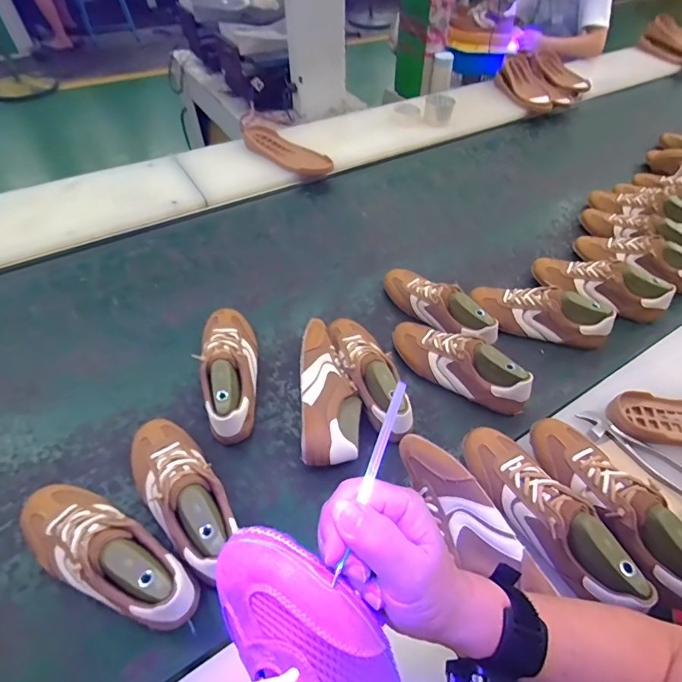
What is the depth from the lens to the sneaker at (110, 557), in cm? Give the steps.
Edges: (23, 505), (197, 605)
True span parallel to the image plane ~ 24.4 cm
Span in the image = sqrt((197 - 23)**2 + (605 - 505)**2) = 201 px
Focal length ~ 430 px
Distance from the camera = focal length * true span / span in the image = 430 * 24.4 / 201 = 52.2 cm
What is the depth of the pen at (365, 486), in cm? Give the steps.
Edges: (403, 381), (331, 586)
True span parallel to the image plane ~ 13.2 cm
Span in the image = sqrt((403 - 331)**2 + (586 - 381)**2) = 217 px
Distance from the camera = focal length * true span / span in the image = 430 * 13.2 / 217 = 26.2 cm
